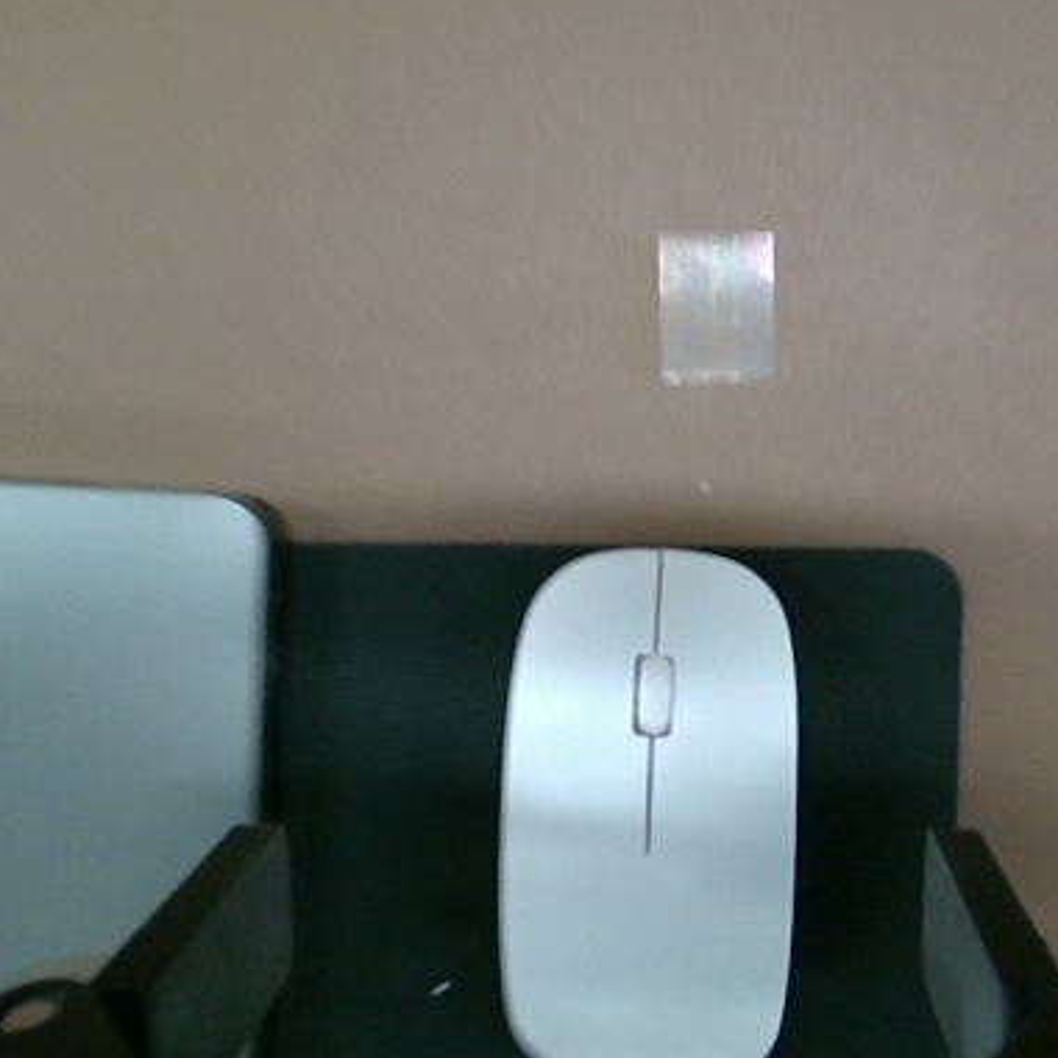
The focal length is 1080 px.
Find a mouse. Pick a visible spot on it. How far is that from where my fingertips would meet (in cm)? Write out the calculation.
Where the fingertips would meet: pixel (609, 854), depth ≈ 16.4 cm
Mouse: pixel (652, 686), depth ≈ 20.8 cm
Forward = object depth - fingertip depth = 20.8 - 16.4 = 4.4 cm
Right of the fingertips ≈ 0.6 cm
Down from the fingertips ≈ -1.6 cm
Straight-line distance = sqrt(forward^2 + right^2 + down^2) = sqrt(4.4^2 + 0.6^2 + (-1.6)^2) = 4.7 cm
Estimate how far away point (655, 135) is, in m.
0.227
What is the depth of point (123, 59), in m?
0.230
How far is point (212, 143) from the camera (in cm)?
23.0
